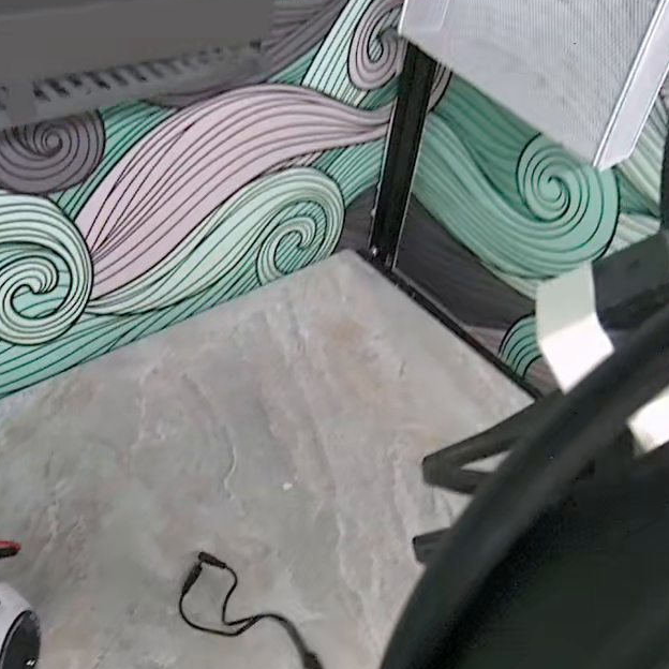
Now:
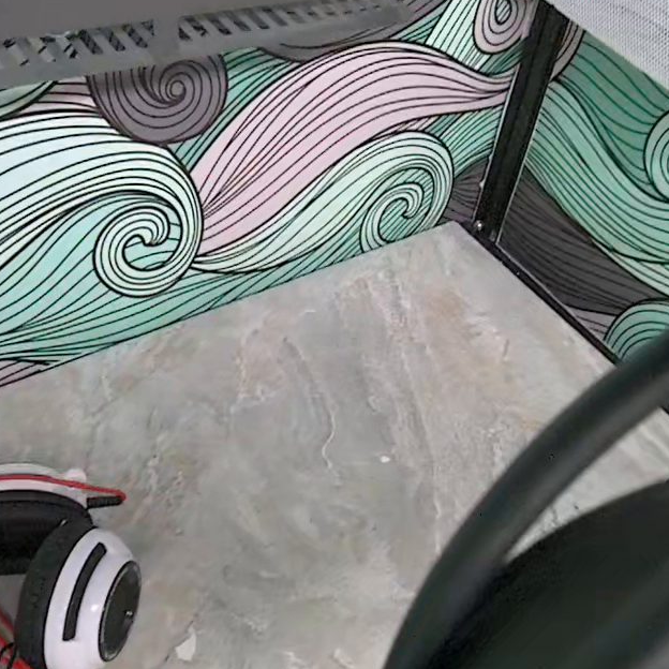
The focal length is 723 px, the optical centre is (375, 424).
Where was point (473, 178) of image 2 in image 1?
[364, 207]
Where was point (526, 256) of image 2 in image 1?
[421, 278]
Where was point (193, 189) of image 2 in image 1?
[79, 235]
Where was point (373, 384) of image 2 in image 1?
[274, 413]
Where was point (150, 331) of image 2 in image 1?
[46, 378]
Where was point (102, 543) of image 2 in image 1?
out of view
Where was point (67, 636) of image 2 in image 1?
out of view
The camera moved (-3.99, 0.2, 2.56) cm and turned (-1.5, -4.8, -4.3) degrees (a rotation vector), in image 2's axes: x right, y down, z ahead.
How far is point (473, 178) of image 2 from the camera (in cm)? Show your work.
Same point in image 1: (364, 207)
Lens distortion: small, but non-square pixels can throw off triangulation
Estimated depth ~ 95.8 cm
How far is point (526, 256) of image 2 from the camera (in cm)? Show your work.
Same point in image 1: (421, 278)
Lens distortion: small, but non-square pixels can throw off triangulation
Estimated depth ~ 99.4 cm
